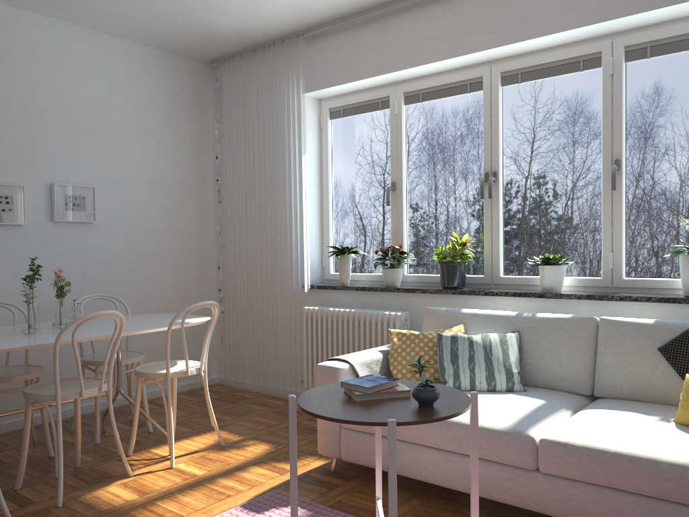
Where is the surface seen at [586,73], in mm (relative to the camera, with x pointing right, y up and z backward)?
(1465, 1182, -3613)

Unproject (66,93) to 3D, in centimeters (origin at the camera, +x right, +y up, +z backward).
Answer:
(-204, 128, -438)

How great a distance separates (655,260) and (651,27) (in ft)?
4.31

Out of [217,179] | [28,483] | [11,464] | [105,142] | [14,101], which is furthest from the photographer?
[217,179]

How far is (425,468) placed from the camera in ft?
9.11

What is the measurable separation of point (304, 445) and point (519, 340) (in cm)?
146

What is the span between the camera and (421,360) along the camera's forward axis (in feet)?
6.65

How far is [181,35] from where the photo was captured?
4682mm

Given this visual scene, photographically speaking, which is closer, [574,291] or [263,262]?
[574,291]

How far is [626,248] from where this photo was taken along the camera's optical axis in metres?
3.50

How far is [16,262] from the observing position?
4.12m

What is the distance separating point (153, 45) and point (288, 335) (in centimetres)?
263

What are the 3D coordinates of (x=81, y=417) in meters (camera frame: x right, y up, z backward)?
(-1.94, -1.09, -4.41)

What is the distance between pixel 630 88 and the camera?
136 inches

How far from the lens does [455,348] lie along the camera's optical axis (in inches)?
126

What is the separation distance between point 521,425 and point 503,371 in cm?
53

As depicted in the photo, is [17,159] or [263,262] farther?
[263,262]

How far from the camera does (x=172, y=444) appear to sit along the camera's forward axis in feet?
11.0

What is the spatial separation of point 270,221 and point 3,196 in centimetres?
191

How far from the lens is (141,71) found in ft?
15.9

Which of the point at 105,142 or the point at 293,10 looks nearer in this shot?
the point at 293,10

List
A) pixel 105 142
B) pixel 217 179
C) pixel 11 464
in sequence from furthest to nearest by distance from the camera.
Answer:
1. pixel 217 179
2. pixel 105 142
3. pixel 11 464

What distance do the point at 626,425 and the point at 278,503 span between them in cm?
159
